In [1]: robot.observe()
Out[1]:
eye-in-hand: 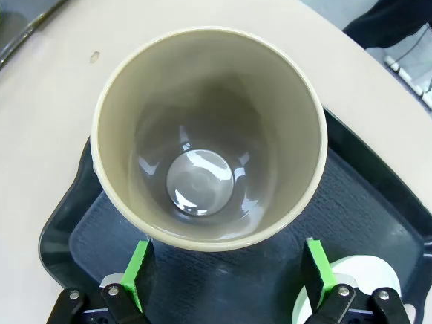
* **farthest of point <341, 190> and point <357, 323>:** point <341, 190>
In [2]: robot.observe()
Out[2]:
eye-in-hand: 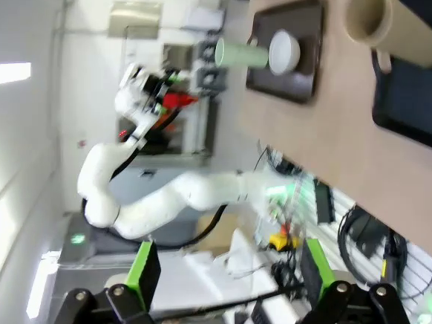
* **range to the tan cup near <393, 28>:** 23.8 centimetres
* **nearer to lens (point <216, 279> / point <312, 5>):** point <312, 5>
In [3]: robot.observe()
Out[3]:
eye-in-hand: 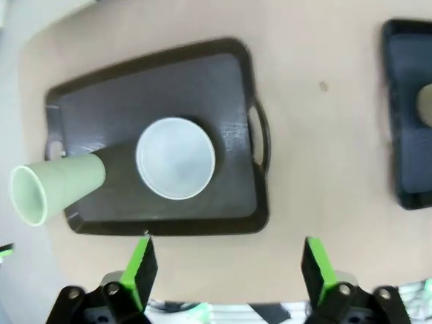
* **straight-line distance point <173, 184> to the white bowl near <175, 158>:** 4.0 centimetres
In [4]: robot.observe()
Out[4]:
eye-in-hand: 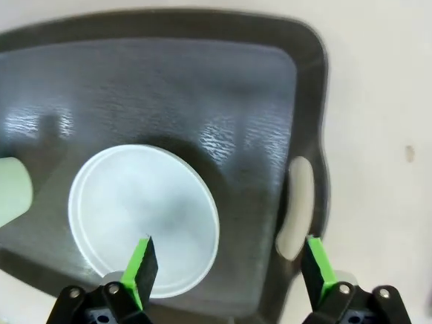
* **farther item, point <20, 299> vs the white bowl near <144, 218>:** point <20, 299>
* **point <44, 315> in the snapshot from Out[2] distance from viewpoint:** 210.7 centimetres
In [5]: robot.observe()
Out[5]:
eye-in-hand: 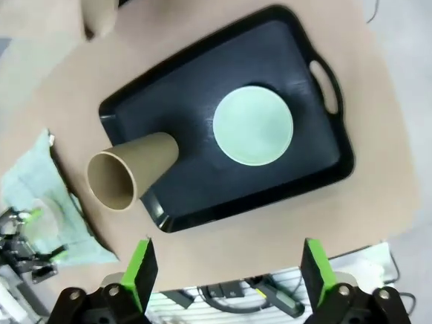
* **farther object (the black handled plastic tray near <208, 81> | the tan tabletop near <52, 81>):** the tan tabletop
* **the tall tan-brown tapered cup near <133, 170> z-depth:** 32.7 centimetres
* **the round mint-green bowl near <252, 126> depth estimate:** 37.9 centimetres
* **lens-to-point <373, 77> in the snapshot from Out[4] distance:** 19.5 centimetres
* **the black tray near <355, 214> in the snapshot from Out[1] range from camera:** 25.9 centimetres
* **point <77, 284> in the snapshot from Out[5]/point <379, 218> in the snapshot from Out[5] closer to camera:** point <379, 218> in the snapshot from Out[5]
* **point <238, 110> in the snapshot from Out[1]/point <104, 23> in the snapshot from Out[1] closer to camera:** point <238, 110> in the snapshot from Out[1]
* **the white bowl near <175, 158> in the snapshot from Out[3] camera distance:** 40.2 centimetres
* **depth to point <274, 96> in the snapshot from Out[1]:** 12.0 centimetres
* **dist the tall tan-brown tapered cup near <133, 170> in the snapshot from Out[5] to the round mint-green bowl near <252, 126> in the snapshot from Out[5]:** 17.4 centimetres
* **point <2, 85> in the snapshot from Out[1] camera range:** 25.0 centimetres
